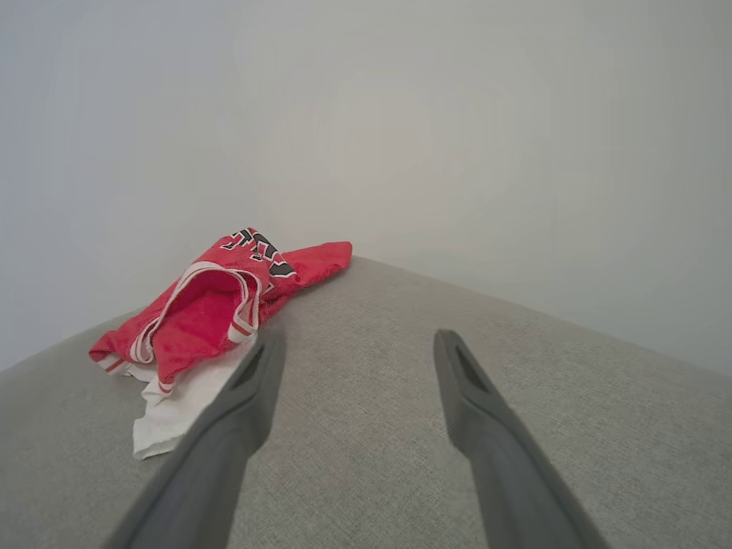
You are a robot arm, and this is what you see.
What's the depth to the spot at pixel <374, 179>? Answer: 65.2 centimetres
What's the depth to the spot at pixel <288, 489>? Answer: 21.0 centimetres
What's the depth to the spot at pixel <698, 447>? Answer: 22.2 centimetres
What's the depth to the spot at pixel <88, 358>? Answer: 34.3 centimetres
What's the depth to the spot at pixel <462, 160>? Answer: 53.7 centimetres
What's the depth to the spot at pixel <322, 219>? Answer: 73.9 centimetres
